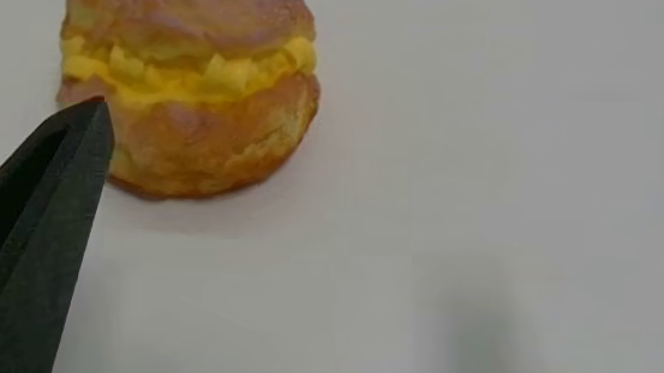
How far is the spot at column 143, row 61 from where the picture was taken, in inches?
7.9 in.
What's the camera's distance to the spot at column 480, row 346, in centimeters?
20.4 cm.
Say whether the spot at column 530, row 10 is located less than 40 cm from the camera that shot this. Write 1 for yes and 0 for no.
1
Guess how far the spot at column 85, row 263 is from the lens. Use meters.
0.211 m.
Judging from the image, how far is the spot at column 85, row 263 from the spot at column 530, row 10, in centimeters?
18.2 cm.
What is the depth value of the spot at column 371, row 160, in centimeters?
24.0 cm.
